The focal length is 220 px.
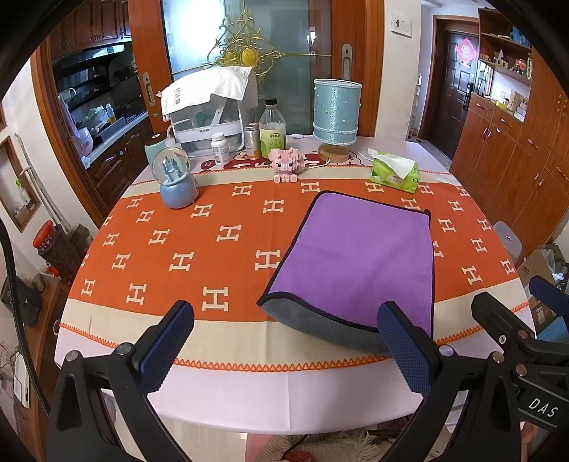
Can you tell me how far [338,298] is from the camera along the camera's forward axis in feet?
1.109

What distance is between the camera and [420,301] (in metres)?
0.318

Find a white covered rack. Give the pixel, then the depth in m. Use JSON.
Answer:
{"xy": [210, 110], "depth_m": 0.592}

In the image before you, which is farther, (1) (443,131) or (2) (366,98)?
(1) (443,131)

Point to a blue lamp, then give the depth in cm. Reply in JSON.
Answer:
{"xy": [336, 119], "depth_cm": 51.9}

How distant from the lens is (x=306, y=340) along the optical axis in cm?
29.9

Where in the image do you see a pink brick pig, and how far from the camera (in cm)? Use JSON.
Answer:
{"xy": [286, 165], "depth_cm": 53.0}

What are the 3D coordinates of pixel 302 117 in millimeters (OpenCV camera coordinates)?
(79, -496, 781)

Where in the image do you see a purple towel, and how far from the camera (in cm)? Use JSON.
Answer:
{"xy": [359, 256], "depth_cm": 38.9}

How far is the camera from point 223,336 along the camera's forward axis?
30.8 centimetres

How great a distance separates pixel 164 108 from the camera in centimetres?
53.2

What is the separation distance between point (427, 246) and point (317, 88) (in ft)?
1.587

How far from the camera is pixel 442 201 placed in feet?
1.642

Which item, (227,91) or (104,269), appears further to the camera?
(227,91)

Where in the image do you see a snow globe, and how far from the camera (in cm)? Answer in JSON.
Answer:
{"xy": [176, 181], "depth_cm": 46.7}

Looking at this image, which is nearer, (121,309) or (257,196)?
(121,309)

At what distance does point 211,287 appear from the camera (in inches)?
14.40

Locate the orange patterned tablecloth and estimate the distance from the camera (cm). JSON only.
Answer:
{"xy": [185, 249], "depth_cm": 42.6}

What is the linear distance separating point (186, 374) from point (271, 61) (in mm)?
920

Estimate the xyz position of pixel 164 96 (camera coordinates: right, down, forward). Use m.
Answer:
(-0.385, -0.469, 0.517)

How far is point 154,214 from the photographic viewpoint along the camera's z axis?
0.508 metres

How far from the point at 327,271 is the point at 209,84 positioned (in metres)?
0.611

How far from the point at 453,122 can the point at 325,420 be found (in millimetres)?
3404
